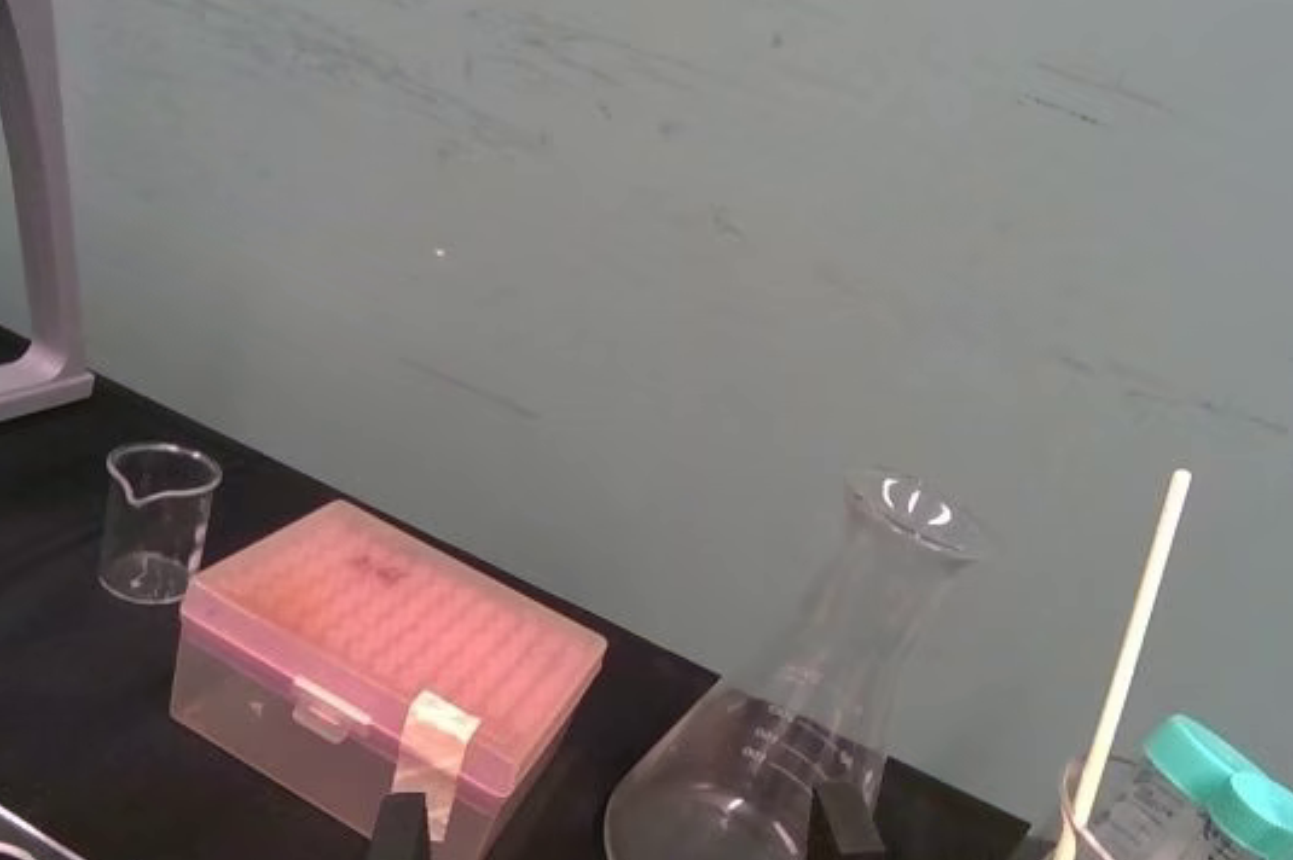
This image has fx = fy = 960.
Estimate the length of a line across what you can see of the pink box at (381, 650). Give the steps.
True size ≈ 9.3 cm
Edges: (295, 794), (440, 554)
Size in the image = √((440 − 295)² + (794 − 554)²) = 280 px
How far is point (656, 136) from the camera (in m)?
0.616
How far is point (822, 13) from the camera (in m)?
0.564
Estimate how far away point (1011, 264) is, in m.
0.574
